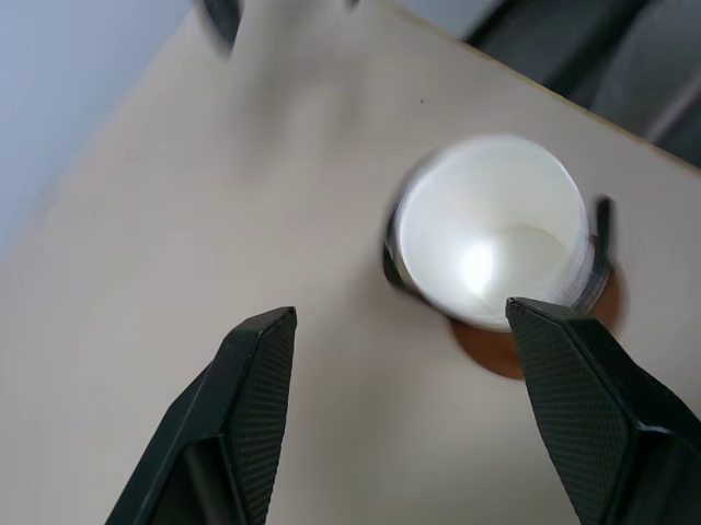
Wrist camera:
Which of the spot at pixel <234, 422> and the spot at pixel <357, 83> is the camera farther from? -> Looks like the spot at pixel <357, 83>.
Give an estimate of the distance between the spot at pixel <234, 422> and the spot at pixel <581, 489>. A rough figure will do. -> Close to 59 mm.
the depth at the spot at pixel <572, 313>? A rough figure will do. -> I'd estimate 82 mm.
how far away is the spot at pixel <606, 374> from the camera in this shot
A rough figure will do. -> It's roughly 66 mm from the lens.
